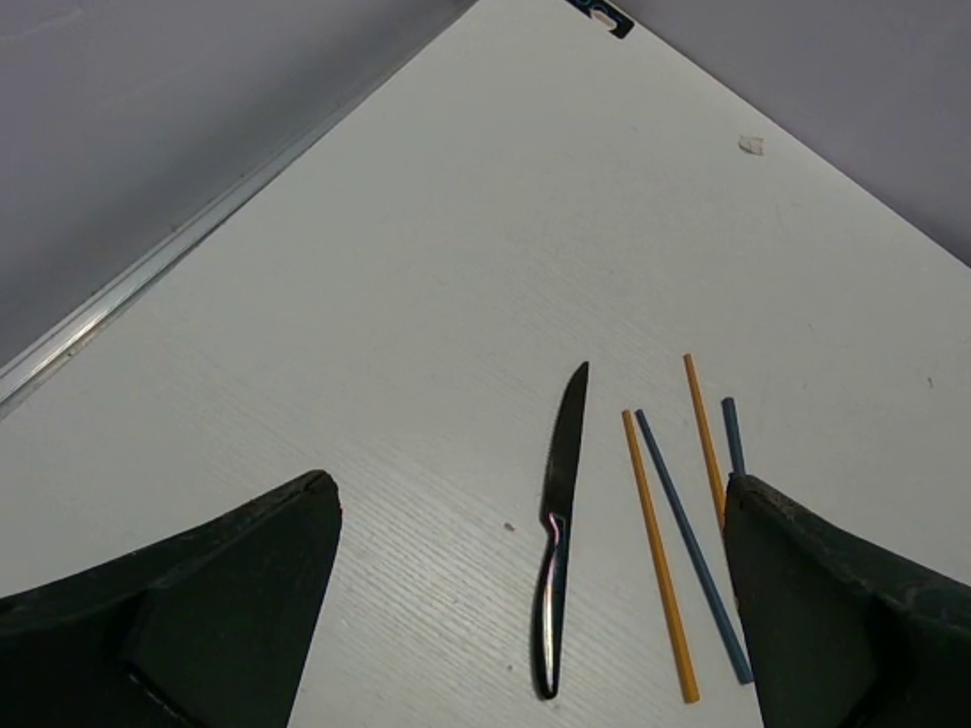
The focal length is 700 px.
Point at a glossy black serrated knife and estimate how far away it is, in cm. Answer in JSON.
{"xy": [569, 425], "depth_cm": 45.5}
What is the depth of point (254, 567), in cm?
10.9
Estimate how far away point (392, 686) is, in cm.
36.1
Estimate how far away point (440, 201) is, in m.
0.493
